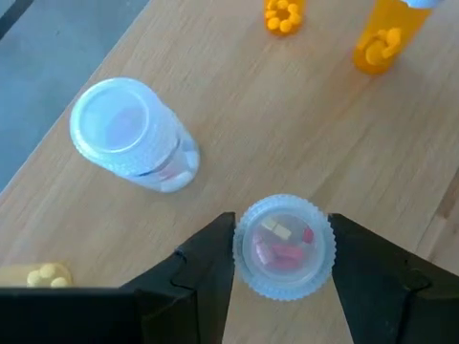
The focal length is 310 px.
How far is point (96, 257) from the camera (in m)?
0.155
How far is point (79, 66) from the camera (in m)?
1.279
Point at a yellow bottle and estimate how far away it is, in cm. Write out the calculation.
Pixel: (282, 29)
Opposite edges: (265, 17), (302, 17)
Apparent size = 302 − 265 = 37 px
Real size ≈ 2.0 cm
Depth = focal length × real size ÷ apparent size = 310 × 2.0 ÷ 37 = 16.8 cm
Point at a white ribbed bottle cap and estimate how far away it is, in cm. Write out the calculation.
Pixel: (285, 238)
Opposite edges: (284, 195), (284, 300)
Apparent size = 300 − 195 = 105 px
Real size ≈ 3.2 cm
Depth = focal length × real size ÷ apparent size = 310 × 3.2 ÷ 105 = 9.4 cm
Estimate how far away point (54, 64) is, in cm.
128.6
